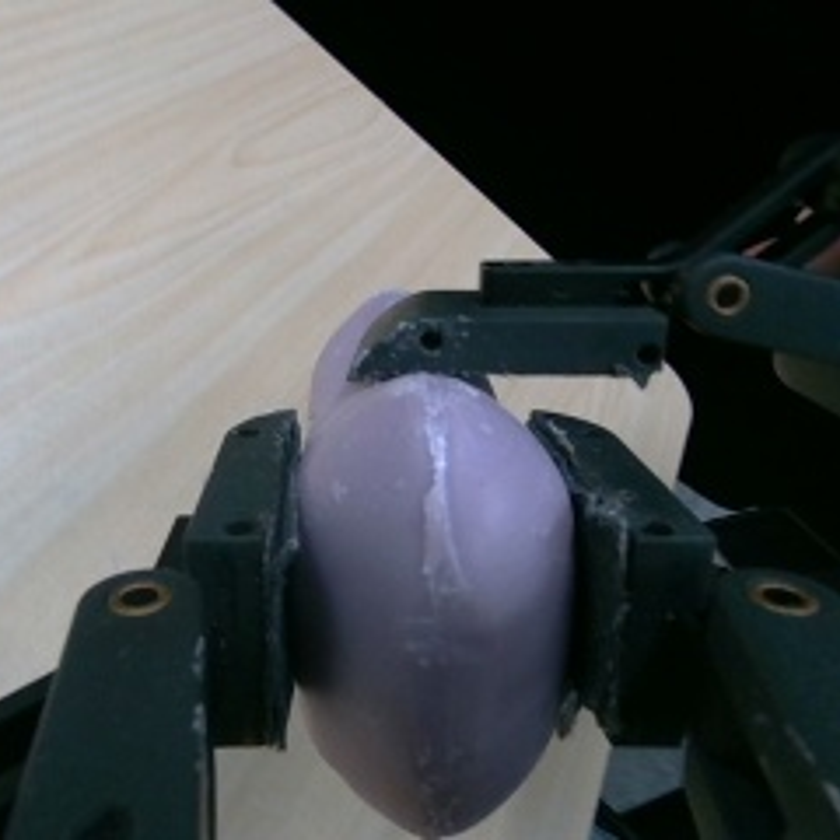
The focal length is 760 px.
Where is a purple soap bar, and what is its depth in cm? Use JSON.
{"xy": [432, 568], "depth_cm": 7.1}
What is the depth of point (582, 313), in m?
0.103
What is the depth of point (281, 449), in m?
0.093
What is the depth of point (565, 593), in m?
0.079
